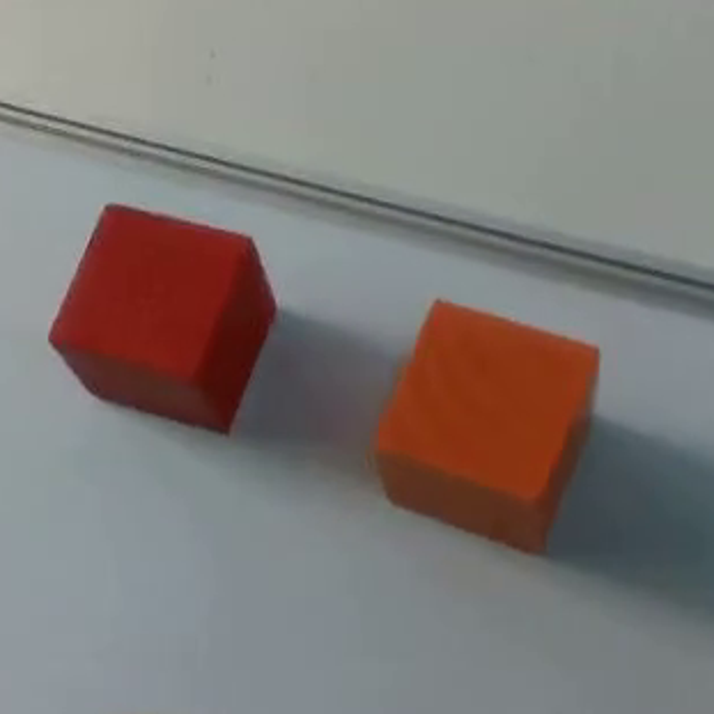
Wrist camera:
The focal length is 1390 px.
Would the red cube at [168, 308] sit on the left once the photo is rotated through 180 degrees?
No
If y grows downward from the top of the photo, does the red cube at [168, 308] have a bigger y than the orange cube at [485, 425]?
No
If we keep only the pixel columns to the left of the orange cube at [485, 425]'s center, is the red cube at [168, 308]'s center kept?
Yes
